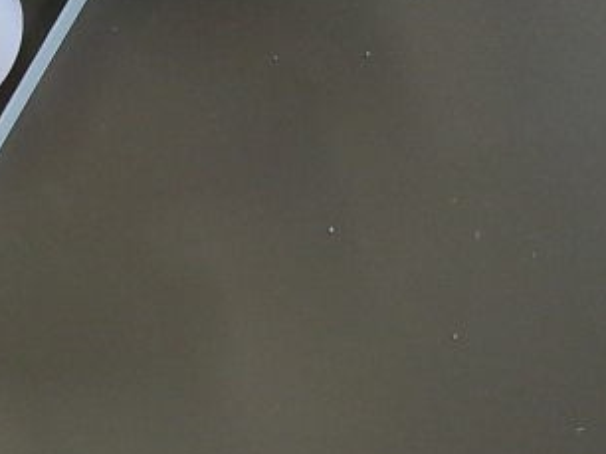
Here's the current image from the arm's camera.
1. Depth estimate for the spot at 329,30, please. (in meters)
0.395 m
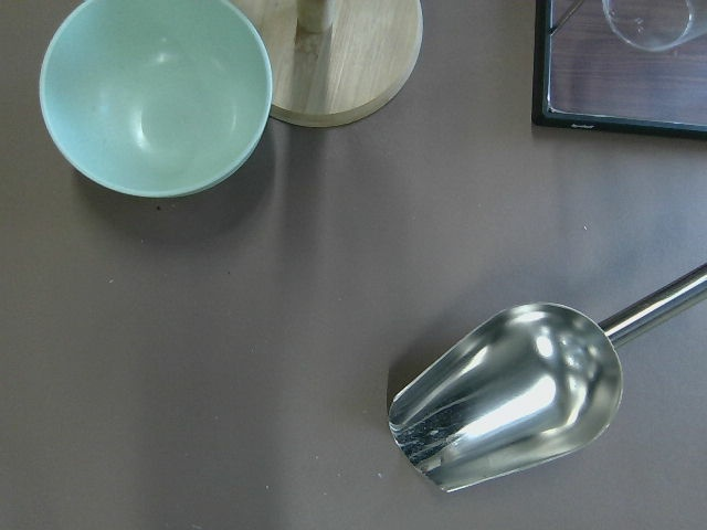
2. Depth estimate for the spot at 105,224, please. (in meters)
0.385 m
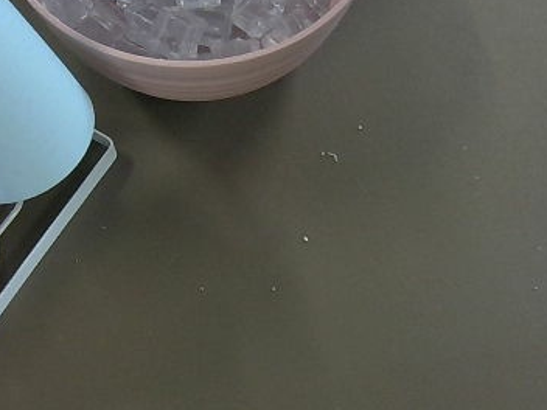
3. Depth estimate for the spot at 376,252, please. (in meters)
0.408 m
